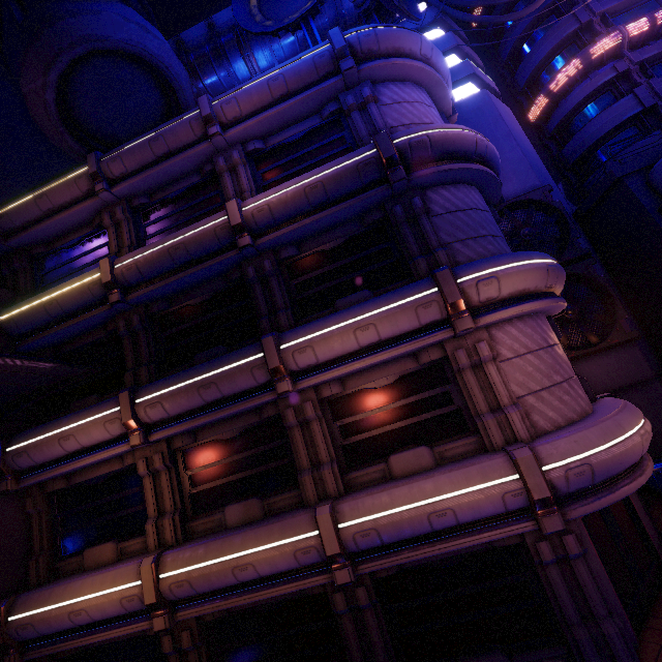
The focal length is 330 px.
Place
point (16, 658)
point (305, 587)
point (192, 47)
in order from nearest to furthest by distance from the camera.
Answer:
point (305, 587)
point (16, 658)
point (192, 47)

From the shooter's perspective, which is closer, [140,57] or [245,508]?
[245,508]

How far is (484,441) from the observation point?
328 inches

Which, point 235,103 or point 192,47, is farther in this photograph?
point 192,47

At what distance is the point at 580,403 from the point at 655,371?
10090 mm

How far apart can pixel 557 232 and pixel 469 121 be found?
844 centimetres

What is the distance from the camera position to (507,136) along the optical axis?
731 inches

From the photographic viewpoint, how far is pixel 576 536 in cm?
750

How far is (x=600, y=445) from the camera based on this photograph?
291 inches

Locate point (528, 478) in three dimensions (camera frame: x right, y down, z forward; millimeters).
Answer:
(4279, 3201, 7188)

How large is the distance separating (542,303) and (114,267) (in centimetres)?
1330

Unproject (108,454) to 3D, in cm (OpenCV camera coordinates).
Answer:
(-683, 379, 1014)

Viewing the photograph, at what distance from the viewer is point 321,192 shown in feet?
33.1

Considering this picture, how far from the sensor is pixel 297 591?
8.89m

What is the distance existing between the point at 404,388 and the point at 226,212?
783 cm

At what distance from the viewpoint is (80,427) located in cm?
1014

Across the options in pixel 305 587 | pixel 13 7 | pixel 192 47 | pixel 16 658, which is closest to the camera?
pixel 305 587

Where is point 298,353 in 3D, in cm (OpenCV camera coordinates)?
(-89, 61, 908)

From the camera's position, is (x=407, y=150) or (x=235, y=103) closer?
(x=407, y=150)

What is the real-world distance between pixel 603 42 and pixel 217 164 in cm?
2606

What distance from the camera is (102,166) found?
12312mm

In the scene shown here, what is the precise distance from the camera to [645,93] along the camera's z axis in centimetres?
2006

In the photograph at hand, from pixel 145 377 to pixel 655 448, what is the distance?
20554mm
